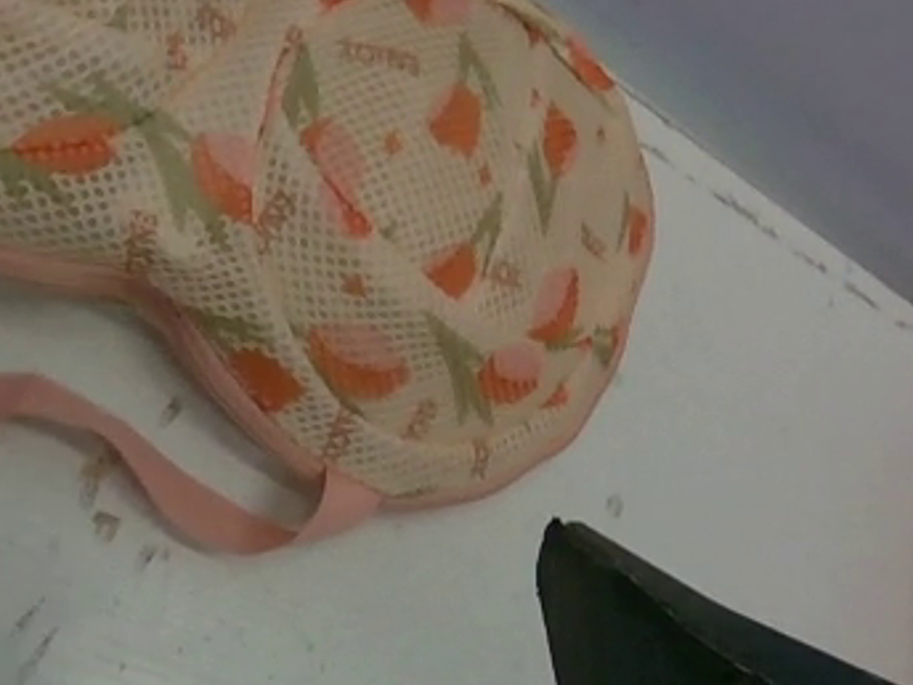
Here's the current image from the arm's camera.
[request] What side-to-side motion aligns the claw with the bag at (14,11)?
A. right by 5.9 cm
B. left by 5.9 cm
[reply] B
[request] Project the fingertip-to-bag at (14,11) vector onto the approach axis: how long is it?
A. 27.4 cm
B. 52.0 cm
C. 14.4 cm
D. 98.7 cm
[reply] C
